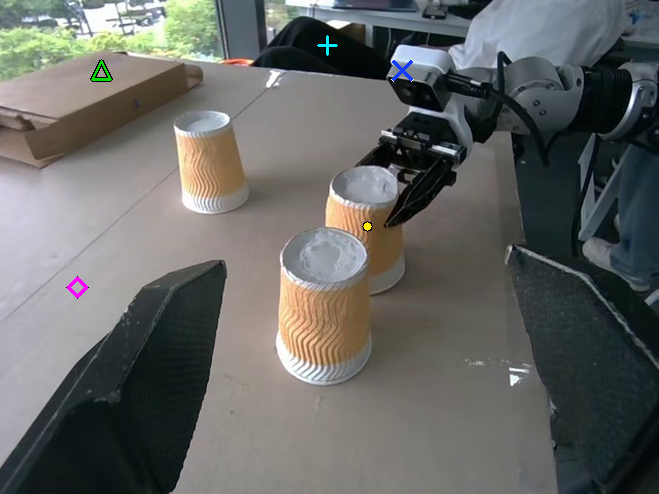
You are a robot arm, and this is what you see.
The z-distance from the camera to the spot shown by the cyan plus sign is 1.003 m.
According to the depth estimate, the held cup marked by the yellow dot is 0.301 m from the camera.
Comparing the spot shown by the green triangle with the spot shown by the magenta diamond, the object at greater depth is the spot shown by the green triangle.
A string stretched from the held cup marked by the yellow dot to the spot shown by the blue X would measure 0.120 m.
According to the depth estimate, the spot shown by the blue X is 0.301 m from the camera.
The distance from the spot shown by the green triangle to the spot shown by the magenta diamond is 0.453 m.
